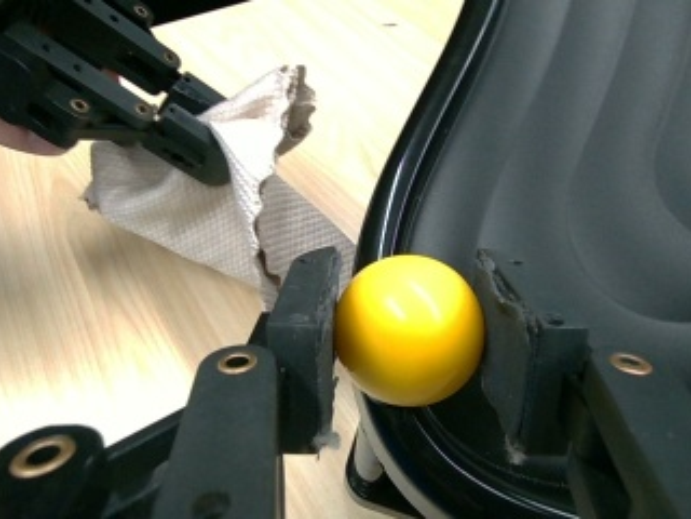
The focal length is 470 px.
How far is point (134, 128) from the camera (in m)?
0.18
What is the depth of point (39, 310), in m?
0.25
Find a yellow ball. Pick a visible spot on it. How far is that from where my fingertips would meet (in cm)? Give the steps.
Where the fingertips would meet: pixel (403, 286), depth ≈ 11.2 cm
Yellow ball: pixel (409, 321), depth ≈ 8.8 cm
Forward = object depth - fingertip depth = 8.8 - 11.2 = -2.4 cm
Right of the fingertips ≈ -0.1 cm
Down from the fingertips ≈ 0.5 cm
Distance = sqrt(forward^2 + right^2 + down^2) = sqrt((-2.4)^2 + (-0.1)^2 + 0.5^2) = 2.5 cm
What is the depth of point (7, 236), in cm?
27.5
